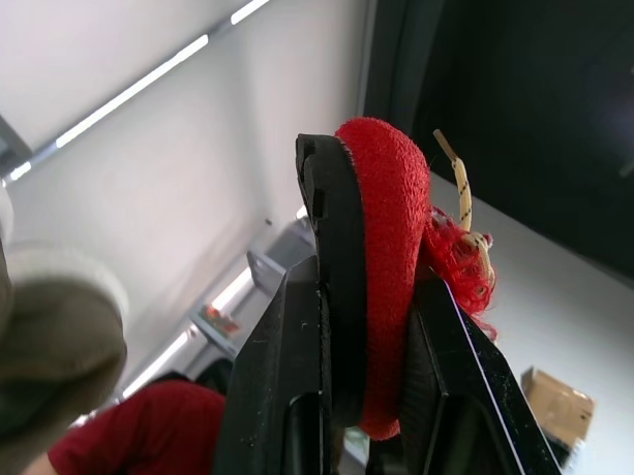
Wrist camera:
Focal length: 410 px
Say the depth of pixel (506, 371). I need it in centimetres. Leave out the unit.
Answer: 6.5
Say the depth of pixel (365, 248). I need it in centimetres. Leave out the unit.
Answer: 7.7
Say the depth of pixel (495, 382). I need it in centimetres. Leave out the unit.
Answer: 6.3
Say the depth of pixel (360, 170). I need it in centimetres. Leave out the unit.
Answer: 8.1
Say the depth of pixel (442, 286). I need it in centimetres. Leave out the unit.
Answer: 7.7
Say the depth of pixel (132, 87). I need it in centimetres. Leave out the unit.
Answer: 107.8
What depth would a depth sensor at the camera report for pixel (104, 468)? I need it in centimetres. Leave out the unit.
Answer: 84.4
